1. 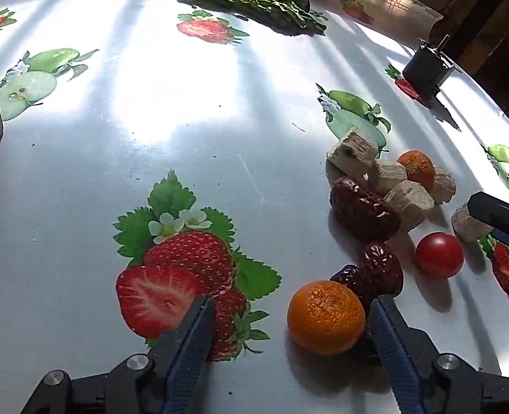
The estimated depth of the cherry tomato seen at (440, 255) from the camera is 15.7 centimetres.
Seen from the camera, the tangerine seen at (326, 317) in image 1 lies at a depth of 11.3 centimetres.
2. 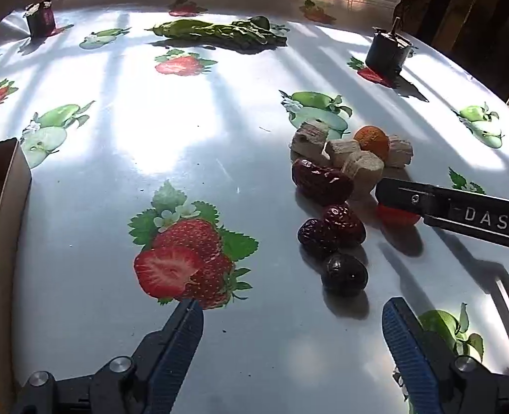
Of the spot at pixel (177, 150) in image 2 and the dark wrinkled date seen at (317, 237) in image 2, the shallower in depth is the dark wrinkled date seen at (317, 237) in image 2.
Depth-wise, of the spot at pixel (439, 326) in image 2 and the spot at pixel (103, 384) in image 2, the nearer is the spot at pixel (103, 384) in image 2.
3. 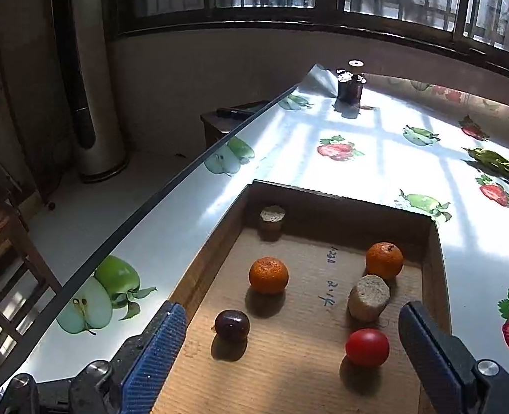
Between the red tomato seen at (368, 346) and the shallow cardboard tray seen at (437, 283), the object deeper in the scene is the shallow cardboard tray.
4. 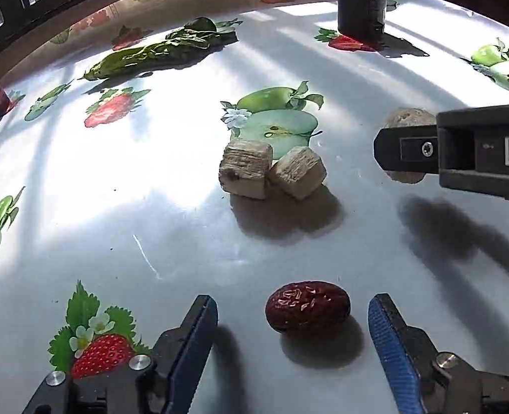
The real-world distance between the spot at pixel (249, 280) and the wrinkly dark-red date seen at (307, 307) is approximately 3.7 centimetres.
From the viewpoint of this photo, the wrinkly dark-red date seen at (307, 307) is 10.6 centimetres away.
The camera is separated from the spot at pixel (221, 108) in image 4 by 23.1 centimetres.
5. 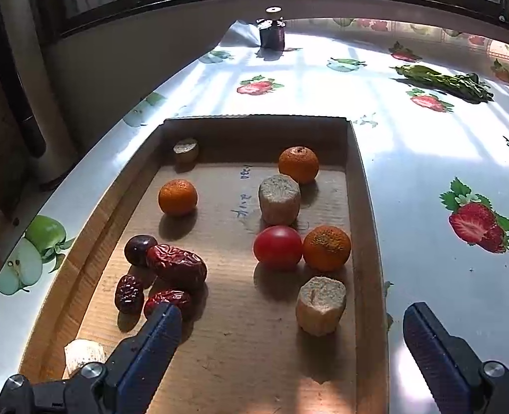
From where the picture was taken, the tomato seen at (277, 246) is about 19.5 centimetres away.
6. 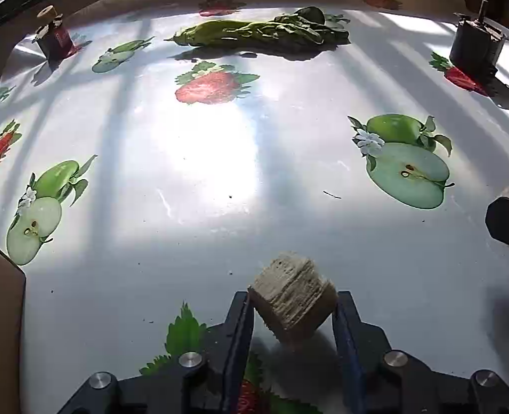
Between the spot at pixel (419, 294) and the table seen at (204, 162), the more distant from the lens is the table seen at (204, 162).
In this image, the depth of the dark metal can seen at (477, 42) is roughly 22.8 centimetres.
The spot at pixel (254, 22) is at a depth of 29.4 centimetres.
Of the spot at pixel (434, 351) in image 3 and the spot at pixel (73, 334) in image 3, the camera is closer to the spot at pixel (434, 351) in image 3.
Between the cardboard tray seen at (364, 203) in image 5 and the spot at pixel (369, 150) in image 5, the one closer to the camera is the cardboard tray seen at (364, 203) in image 5.
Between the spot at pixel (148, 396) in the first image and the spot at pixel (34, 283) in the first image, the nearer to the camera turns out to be the spot at pixel (148, 396) in the first image.
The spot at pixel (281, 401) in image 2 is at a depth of 12.9 centimetres.
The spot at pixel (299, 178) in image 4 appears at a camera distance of 14.4 centimetres.
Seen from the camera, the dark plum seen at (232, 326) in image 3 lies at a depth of 21.6 centimetres.
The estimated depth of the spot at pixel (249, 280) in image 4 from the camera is 13.7 centimetres.
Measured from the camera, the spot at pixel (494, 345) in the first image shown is 15.4 centimetres away.
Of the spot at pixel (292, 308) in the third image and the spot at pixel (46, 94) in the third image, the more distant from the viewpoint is the spot at pixel (46, 94) in the third image.
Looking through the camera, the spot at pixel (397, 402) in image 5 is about 13.4 centimetres away.
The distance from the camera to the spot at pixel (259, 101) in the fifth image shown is 41.8 centimetres.
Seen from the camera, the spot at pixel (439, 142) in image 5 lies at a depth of 31.3 centimetres.
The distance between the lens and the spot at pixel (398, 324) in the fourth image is 8.5 centimetres.
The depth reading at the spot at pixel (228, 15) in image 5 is 119.2 centimetres.
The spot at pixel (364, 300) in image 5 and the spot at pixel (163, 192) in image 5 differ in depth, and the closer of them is the spot at pixel (364, 300) in image 5.
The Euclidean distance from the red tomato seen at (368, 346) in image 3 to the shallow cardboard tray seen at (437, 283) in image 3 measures 9.5 centimetres.
